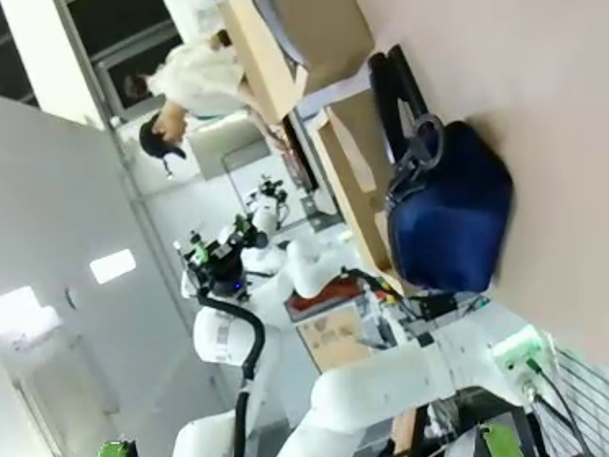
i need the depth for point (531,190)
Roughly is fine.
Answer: 42 cm from the camera.
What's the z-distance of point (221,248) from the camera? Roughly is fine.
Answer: Roughly 112 cm.
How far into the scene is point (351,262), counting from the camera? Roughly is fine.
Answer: That's 246 cm.
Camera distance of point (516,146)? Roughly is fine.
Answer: Point (516,146) sits about 41 cm away.
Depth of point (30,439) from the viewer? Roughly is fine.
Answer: 253 cm or so.
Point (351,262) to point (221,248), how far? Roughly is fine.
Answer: approx 139 cm
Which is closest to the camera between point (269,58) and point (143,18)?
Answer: Point (269,58) is in front.
